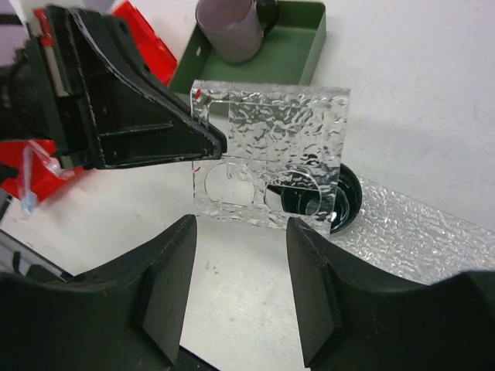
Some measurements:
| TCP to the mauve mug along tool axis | 38.0 centimeters. |
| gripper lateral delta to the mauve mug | 2.1 centimeters to the left. |
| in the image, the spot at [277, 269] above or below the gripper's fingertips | Below. |
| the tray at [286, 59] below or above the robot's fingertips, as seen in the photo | Above. |
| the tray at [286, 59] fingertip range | 41.4 centimeters. |
